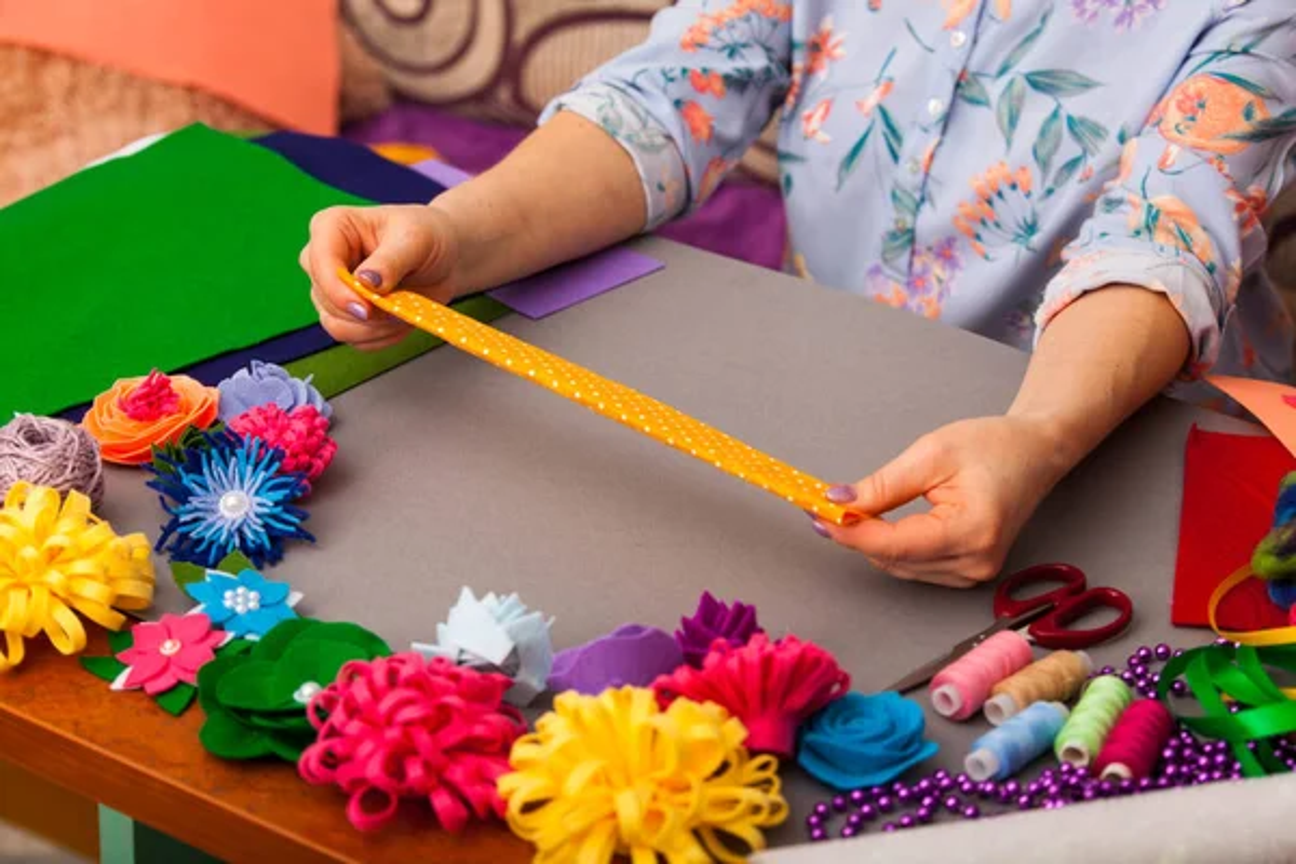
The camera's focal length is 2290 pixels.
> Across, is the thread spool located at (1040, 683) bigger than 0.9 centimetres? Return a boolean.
True
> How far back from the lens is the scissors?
About 124.8 centimetres.
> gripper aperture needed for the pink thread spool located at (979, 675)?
Approximately 2.4 centimetres.
